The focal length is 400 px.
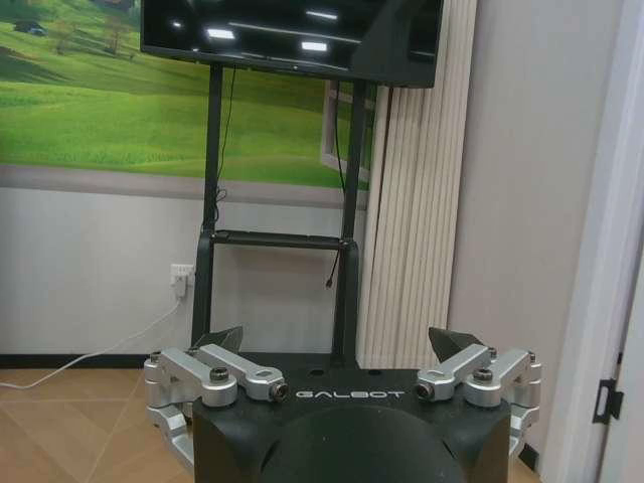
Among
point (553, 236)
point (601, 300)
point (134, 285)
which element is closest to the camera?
point (601, 300)

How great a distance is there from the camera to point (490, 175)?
4.700ft

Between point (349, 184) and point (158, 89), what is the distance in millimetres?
775

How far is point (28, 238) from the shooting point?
4.605 feet

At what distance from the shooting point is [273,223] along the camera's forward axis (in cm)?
157.9

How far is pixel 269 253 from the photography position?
1.59 metres

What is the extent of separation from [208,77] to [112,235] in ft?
2.26

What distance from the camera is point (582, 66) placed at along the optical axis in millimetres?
1081

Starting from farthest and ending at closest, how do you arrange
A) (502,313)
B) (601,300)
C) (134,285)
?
(134,285) → (502,313) → (601,300)

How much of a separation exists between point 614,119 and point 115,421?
1.64 m

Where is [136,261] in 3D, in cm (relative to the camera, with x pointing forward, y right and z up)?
(149.4, -68.8, -6.1)

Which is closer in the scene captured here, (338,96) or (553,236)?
(553,236)

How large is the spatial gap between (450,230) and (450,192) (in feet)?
0.50

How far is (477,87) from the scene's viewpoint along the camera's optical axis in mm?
1517

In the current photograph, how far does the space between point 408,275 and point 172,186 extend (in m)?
0.97

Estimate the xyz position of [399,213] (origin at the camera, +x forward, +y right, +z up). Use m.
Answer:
(1.525, 0.320, 0.121)

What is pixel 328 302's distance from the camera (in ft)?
5.50

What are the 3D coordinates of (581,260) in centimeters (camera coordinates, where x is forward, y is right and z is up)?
(104.9, 71.0, -4.1)

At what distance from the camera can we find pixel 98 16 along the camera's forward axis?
1.34 m

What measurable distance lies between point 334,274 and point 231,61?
0.89 metres

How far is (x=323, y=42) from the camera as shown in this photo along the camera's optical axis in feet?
4.18

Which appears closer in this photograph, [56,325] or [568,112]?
[568,112]

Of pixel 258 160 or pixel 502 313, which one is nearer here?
pixel 502 313
